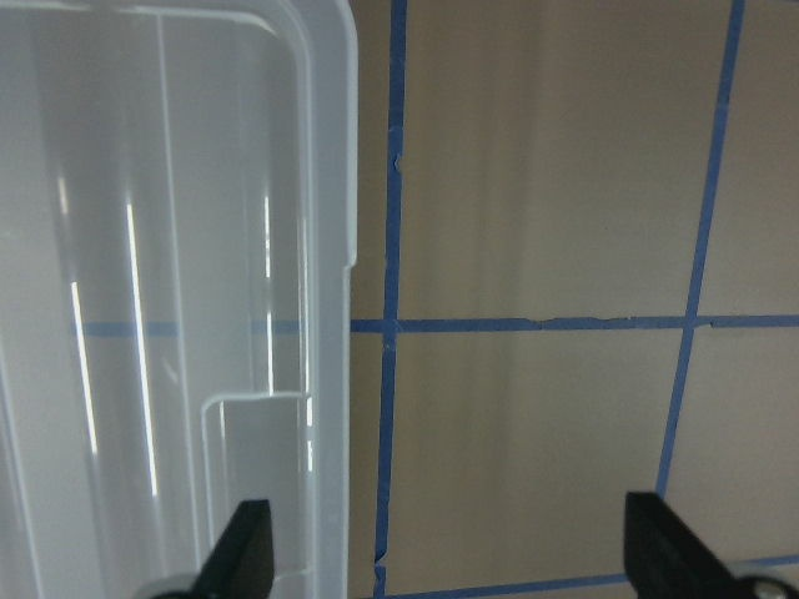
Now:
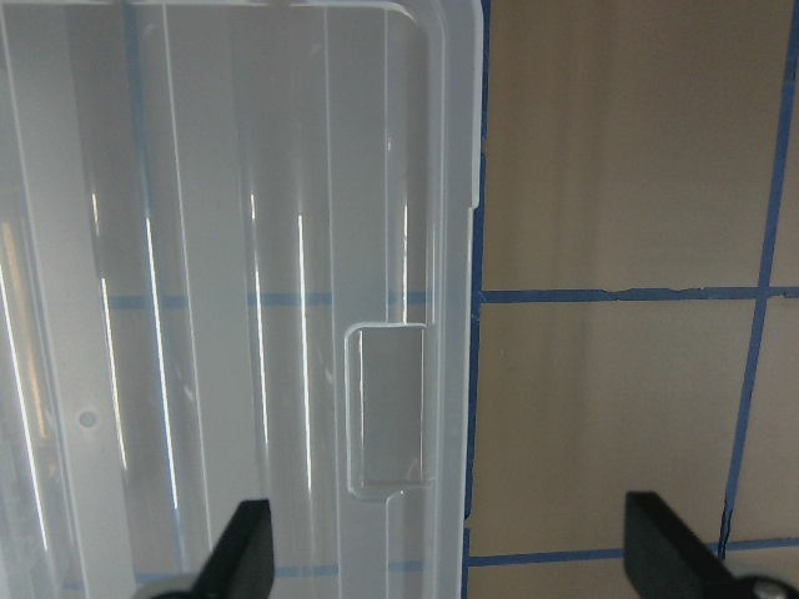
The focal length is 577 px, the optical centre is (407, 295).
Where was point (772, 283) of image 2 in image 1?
[699, 313]
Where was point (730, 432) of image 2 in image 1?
[655, 462]
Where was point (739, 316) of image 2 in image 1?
[666, 346]
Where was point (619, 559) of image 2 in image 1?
[542, 592]
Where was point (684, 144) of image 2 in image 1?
[614, 167]
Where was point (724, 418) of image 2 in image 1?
[649, 449]
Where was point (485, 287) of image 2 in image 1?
[400, 316]
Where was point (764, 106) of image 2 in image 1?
[696, 130]
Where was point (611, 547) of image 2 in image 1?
[531, 580]
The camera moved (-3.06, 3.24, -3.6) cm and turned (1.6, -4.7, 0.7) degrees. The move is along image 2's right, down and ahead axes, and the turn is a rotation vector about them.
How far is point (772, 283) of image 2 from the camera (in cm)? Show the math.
Match in image 1: (699, 313)
Lens distortion: small
With the camera's turn undone = (699, 313) rotated by (-1.6, 4.7, -0.7) degrees = (762, 326)
Parallax in y = 326 - 283 = 43 px
Pixels from centre = 326 - 295 = 31 px
Depth = (focal length × move down - pixels from centre × move ahead) / parallax = (577 × 3.24 - 31 × (-3.6)) / 43 = (1869.48 - (-111.6)) / 43 = 1981.08 / 43 = 46.1 cm
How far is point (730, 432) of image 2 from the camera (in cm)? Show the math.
Match in image 1: (655, 462)
Lens distortion: small
With the camera's turn undone = (655, 462) rotated by (-1.6, 4.7, -0.7) degrees = (718, 483)
Parallax in y = 483 - 432 = 51 px
Pixels from centre = 483 - 295 = 188 px
Depth = (focal length × move down - pixels from centre × move ahead) / parallax = (577 × 3.24 - 188 × (-3.6)) / 51 = (1869.48 - (-676.8)) / 51 = 2546.28 / 51 = 49.9 cm
